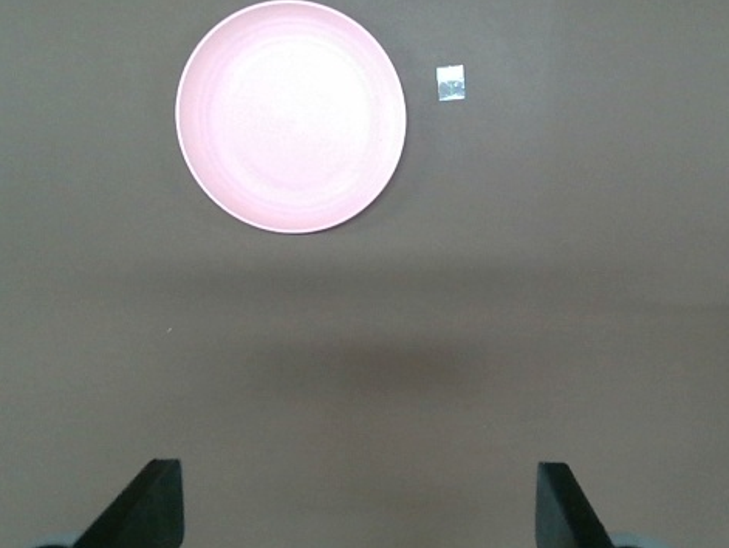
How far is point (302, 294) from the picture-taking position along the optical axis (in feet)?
1.886

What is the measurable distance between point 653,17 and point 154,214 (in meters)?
0.490

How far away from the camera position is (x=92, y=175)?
0.559 metres

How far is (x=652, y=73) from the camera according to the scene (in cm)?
52.4

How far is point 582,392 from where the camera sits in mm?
586

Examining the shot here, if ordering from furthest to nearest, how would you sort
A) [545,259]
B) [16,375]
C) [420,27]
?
1. [16,375]
2. [545,259]
3. [420,27]

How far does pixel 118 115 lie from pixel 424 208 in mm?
290

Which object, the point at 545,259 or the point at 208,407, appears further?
the point at 208,407

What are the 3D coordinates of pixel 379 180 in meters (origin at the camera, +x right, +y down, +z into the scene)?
(0.014, -0.084, 0.533)

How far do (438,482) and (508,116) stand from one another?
0.365 m

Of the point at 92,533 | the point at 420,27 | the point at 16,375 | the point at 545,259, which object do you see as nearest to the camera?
the point at 92,533

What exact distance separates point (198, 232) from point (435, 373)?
262 millimetres

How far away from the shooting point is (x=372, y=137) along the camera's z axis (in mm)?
536

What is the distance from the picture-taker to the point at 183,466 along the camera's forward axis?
0.614 meters

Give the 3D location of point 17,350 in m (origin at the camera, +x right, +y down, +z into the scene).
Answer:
(-0.332, 0.073, 0.595)

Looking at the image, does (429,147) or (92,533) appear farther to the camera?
(429,147)

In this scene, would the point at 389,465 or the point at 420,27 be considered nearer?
the point at 420,27

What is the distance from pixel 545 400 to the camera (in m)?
0.588

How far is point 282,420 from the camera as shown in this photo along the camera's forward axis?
1.970 feet

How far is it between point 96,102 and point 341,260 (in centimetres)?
26.2

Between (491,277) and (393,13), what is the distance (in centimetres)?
25.7

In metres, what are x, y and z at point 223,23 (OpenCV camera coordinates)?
(-0.118, -0.211, 0.502)

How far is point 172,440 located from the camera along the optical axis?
608mm
